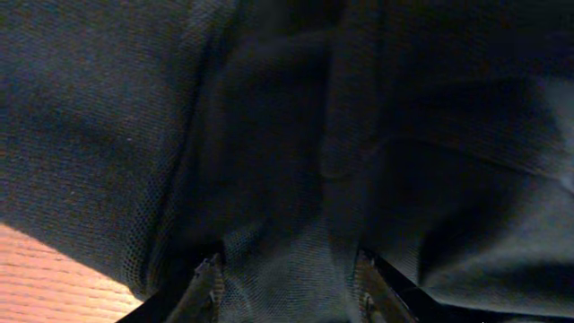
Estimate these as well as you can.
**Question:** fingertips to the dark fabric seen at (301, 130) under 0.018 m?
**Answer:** nope

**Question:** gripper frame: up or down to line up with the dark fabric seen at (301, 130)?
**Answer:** up

